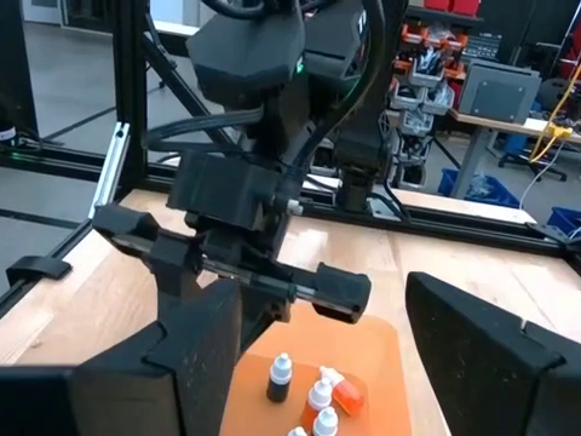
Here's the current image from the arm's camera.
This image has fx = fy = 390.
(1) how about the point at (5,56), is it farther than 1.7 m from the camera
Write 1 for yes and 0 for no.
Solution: 1
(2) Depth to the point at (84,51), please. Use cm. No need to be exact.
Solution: 469 cm
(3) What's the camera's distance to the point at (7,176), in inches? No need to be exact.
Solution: 91 in
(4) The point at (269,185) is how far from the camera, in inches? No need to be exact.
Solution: 8 in
